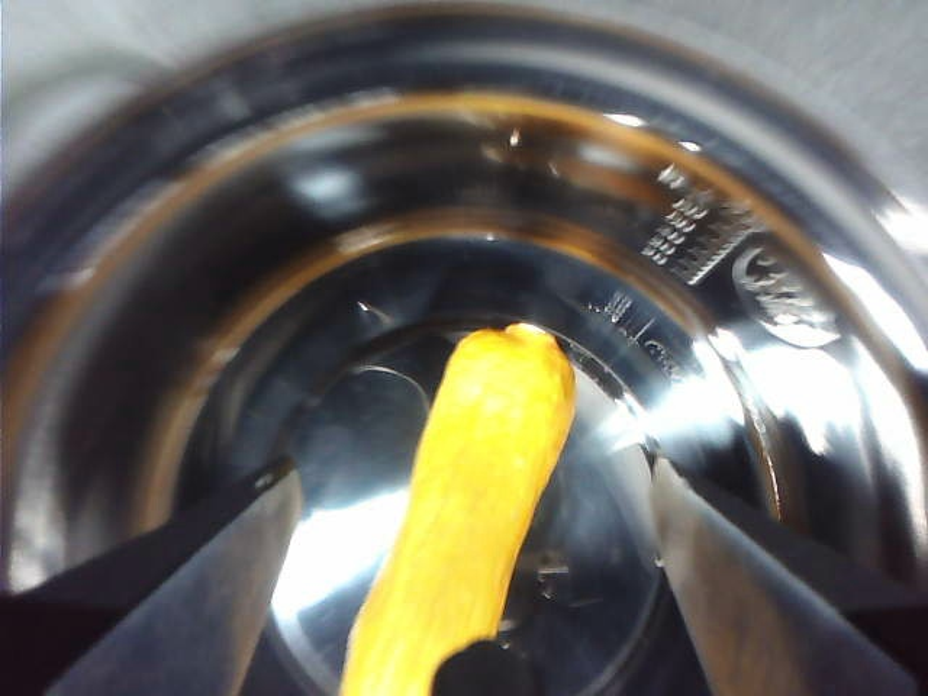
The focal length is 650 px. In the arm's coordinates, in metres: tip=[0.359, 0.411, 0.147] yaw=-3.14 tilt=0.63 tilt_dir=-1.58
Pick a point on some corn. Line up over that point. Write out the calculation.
Corn: at (471, 502)
Going straight down, the gripper lands at: (472, 480)
Error right in the picture ≈ 0.000 m
Error up in the picture ≈ -0.005 m
Picture right, in the arm's axes = (cos(yaw), sin(yaw)) = (cos(-3.14), sin(-3.14)) = (-1.000, -0.002)
Picture up, in the arm's axes = (-sin(yaw), cos(yaw)) = (0.002, -1.000)
Move = error right × picture right + error up × picture up = 0.000 × (-1.000, -0.002) + (-0.005) × (0.002, -1.000) = (0.000, 0.005) m
Target = tip + move = (0.359, 0.411) + (0.000, 0.005) = (0.359, 0.416) m
Distance to move = √(0.000² + 0.005²) = 0.005 m
Lined up before the move (within 0.02 m)? 0.005 < 0.02, so yes
